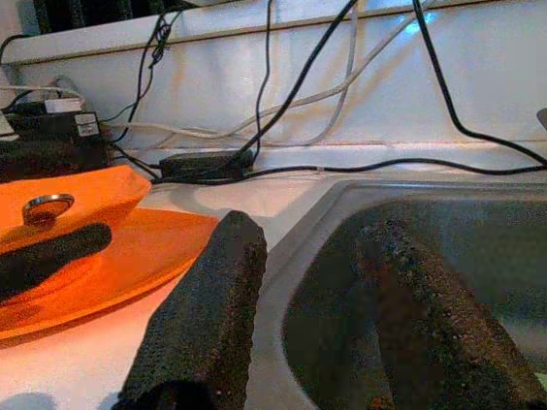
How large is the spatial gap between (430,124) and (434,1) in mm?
154

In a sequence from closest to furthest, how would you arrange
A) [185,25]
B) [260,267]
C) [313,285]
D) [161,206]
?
[260,267]
[313,285]
[161,206]
[185,25]

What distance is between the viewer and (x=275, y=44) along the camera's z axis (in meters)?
0.54

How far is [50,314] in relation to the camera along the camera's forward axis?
0.23 metres

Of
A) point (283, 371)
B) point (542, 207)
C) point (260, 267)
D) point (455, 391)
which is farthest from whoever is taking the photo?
point (542, 207)

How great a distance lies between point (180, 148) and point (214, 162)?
0.342ft

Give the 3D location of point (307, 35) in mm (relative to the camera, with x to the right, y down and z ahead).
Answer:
(46, -227, 515)

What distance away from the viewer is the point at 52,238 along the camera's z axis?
0.22 metres

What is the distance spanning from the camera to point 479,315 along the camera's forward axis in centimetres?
6.4

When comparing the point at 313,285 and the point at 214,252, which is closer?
the point at 214,252

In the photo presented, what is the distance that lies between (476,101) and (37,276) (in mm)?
486

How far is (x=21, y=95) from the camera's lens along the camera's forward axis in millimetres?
671

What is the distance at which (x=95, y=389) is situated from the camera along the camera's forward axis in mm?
183

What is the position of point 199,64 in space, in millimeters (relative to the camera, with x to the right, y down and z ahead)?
(-114, -216, 598)

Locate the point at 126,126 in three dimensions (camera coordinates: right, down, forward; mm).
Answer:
(-250, -133, 666)

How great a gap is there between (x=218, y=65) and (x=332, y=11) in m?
0.19

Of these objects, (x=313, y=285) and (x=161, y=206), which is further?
(x=161, y=206)

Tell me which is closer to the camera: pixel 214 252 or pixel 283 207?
pixel 214 252

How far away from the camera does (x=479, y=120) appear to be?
474mm

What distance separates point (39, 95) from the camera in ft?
2.32

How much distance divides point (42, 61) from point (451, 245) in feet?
2.50

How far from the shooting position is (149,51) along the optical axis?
62.2 cm
